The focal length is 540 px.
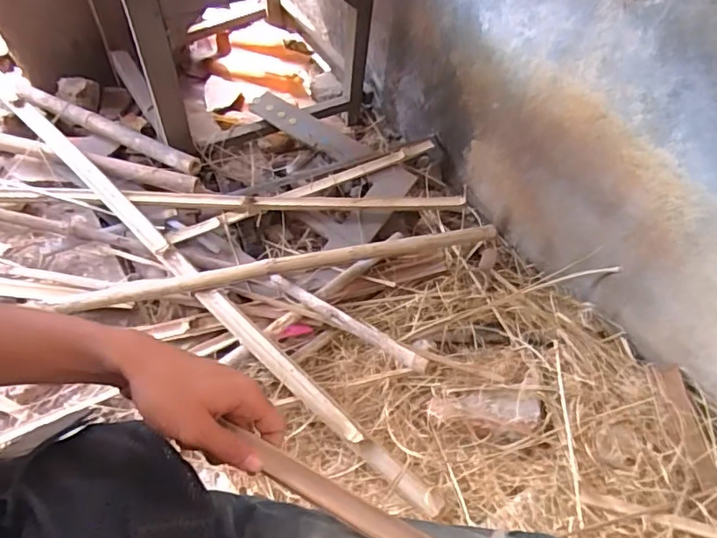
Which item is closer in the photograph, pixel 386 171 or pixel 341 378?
pixel 341 378

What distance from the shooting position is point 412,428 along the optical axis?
84.9 centimetres

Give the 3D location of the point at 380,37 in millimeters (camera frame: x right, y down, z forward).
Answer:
(48, -491, 1139)

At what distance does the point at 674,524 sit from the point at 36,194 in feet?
3.881

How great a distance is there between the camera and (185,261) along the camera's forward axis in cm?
94.3

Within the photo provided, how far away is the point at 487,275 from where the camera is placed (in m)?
1.001

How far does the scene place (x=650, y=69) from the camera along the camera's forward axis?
66.4 centimetres

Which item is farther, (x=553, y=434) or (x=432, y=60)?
(x=432, y=60)

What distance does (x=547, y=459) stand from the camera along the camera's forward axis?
80.0 centimetres

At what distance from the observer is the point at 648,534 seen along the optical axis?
727 mm

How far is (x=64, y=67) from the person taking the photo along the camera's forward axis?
4.127ft

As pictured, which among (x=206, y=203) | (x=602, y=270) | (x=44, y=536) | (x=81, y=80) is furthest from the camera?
(x=81, y=80)

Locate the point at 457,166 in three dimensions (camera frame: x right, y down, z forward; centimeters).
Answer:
(20.7, -21.3, 111.4)

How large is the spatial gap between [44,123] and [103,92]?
194 mm

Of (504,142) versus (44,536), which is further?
(504,142)

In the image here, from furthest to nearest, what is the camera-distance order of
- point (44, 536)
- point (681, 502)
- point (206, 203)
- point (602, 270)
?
point (206, 203) > point (602, 270) > point (681, 502) > point (44, 536)

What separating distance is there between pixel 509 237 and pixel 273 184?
485 mm

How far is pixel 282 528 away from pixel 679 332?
27.29 inches

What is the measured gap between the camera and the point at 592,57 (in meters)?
0.729

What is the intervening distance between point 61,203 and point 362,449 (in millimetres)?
733

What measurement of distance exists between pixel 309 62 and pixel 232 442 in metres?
1.182

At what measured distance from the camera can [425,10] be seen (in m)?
0.989

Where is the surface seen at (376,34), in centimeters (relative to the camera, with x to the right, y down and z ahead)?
(3.8, -49.5, 113.7)
